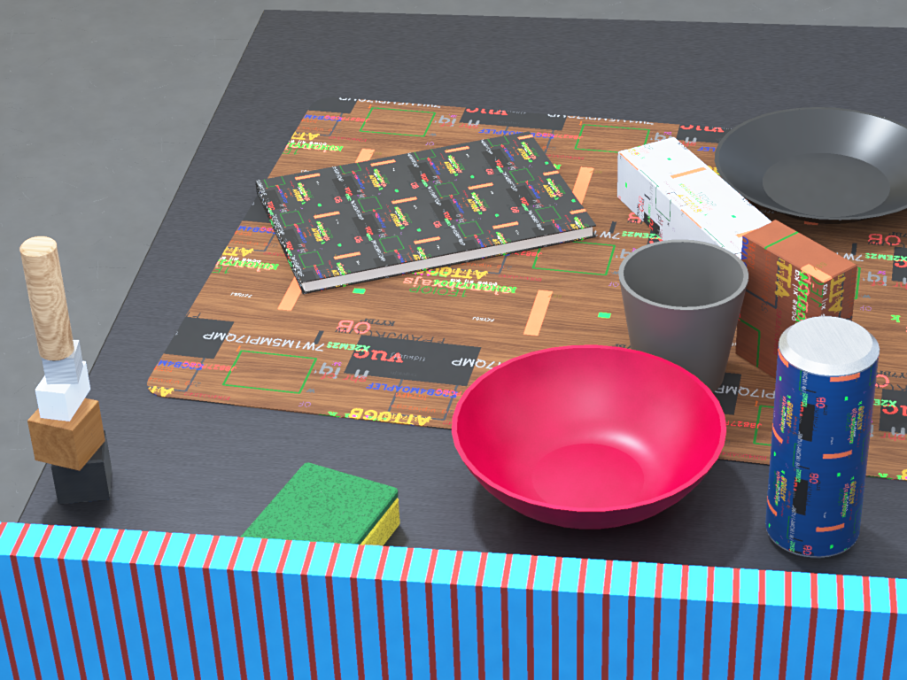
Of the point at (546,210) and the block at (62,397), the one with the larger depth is the point at (546,210).
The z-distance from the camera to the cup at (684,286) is 4.1 ft.
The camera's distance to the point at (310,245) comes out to 4.5 ft.
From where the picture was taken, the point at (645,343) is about 4.0 ft away.
